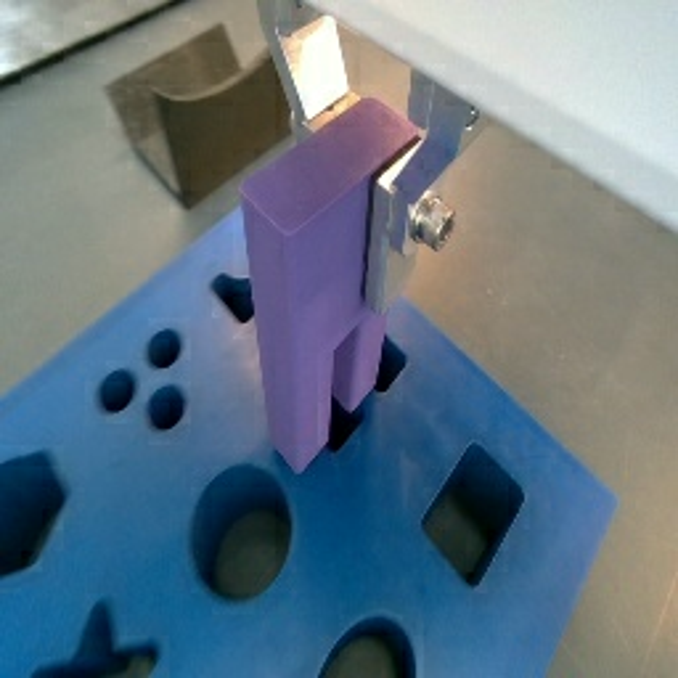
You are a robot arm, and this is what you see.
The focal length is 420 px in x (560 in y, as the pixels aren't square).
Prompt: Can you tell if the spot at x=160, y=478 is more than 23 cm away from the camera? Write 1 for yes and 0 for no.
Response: 0

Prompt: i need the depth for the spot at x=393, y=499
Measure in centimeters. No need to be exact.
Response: 18

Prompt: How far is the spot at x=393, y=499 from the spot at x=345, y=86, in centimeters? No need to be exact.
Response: 12

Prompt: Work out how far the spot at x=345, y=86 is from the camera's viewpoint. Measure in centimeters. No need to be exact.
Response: 14

